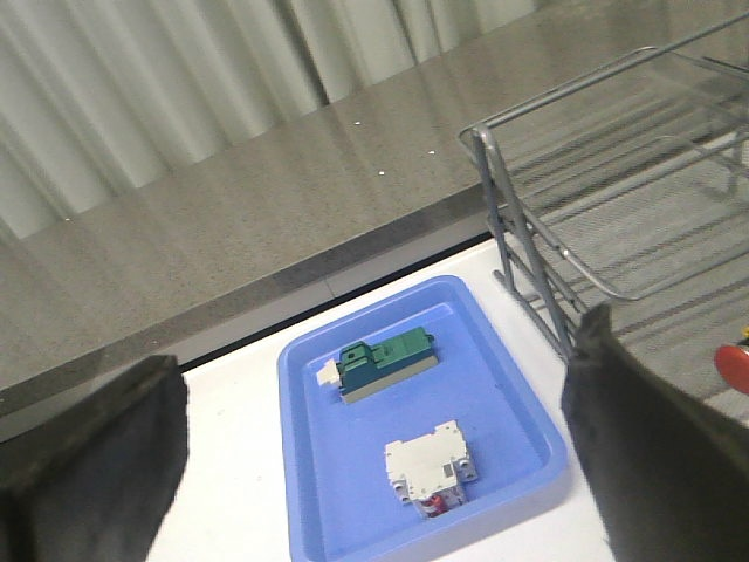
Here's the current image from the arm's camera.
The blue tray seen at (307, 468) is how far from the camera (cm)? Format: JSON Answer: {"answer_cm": 57.7}
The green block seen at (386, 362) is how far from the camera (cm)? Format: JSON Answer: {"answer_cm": 63.0}
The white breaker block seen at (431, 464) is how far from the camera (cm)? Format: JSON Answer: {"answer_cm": 50.3}
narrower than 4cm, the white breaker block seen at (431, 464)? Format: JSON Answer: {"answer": false}
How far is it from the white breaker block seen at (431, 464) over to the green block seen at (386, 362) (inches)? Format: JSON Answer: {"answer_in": 5.8}
